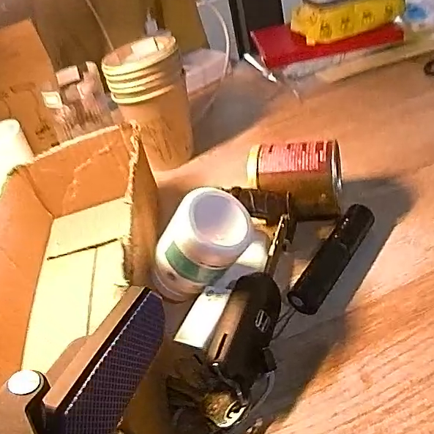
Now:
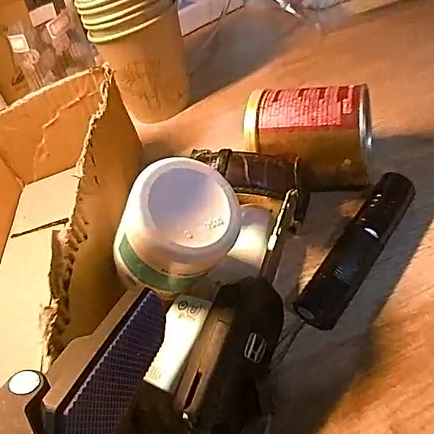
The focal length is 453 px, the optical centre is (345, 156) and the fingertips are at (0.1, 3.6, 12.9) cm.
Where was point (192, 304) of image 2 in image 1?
[216, 292]
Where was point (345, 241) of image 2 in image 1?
[322, 253]
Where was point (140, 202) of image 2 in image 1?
[188, 217]
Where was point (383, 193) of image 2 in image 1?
[350, 218]
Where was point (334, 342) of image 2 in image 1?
[316, 322]
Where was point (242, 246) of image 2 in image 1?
[249, 255]
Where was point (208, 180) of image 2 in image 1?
[231, 204]
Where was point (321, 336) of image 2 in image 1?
[307, 319]
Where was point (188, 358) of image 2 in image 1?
[217, 325]
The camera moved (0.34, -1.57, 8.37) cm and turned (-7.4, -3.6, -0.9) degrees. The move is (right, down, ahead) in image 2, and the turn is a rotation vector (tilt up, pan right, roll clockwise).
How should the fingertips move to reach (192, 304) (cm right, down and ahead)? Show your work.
In image 1: (216, 292)
Lens distortion: large, but it mostly cancels out here
Without the rotation = (216, 292) rotated by (7.4, 3.6, 0.9) degrees = (248, 227)
Disparity in y = 227 - 304 = -77 px
Pixels from centre = 227 - 156 = 71 px
Depth = (focal length × move down - pixels from centre × move ahead) / disparity = (453 × (-1.57) - 71 × 8.37) / (-77) = (-711.21 - 594.27) / (-77) = -1305.48 / (-77) = 17.0 cm
Right of the camera ≈ -6.2 cm
Down from the camera ≈ 6.0 cm
Offset = (right, down, depth) - fingertips = (-6.2, 6.0, 17.0) - (0.1, 3.6, 12.9) = (-6.3, 2.4, 4.1) cm
Would closing now pinch that exact spot? no
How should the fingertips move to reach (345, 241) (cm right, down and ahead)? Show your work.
In image 1: (322, 253)
Lens distortion: small
Without the rotation = (322, 253) rotated by (7.4, 3.6, 0.9) degrees = (350, 193)
Disparity in y = 193 - 241 = -48 px
Pixels from centre = 193 - 156 = 37 px
Depth = (focal length × move down - pixels from centre × move ahead) / disparity = (453 × (-1.57) - 37 × 8.37) / (-48) = (-711.21 - 309.69) / (-48) = -1020.9 / (-48) = 21.3 cm
Right of the camera = (x - centre x) × depth / focal length = (345 - 345) × 21.3 / 453 = 0.0 cm
Down from the camera = (y - centre y) × depth / focal length = (241 - 156) × 21.3 / 453 = 4.0 cm
Offset = (right, down, depth) - fingertips = (0.0, 4.0, 21.3) - (0.1, 3.6, 12.9) = (-0.1, 0.4, 8.4) cm
Would closing now pinch that exact spot? no
